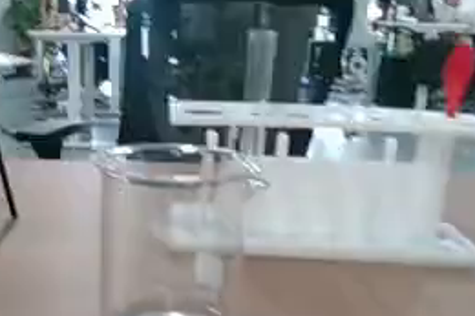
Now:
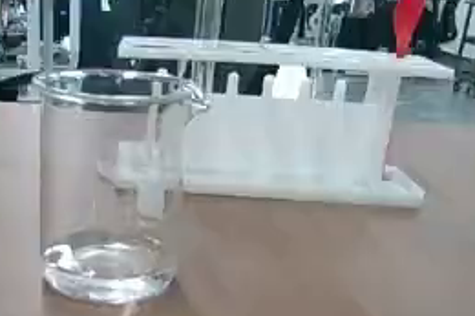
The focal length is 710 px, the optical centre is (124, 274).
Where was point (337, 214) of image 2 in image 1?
[392, 275]
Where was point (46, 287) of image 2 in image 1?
out of view
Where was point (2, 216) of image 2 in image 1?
[59, 282]
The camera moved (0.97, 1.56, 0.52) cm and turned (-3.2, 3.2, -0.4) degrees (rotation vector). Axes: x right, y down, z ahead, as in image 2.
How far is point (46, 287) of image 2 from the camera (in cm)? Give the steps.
In image 1: out of view, so can't triangulate
Depth by eye ≈ 35.3 cm
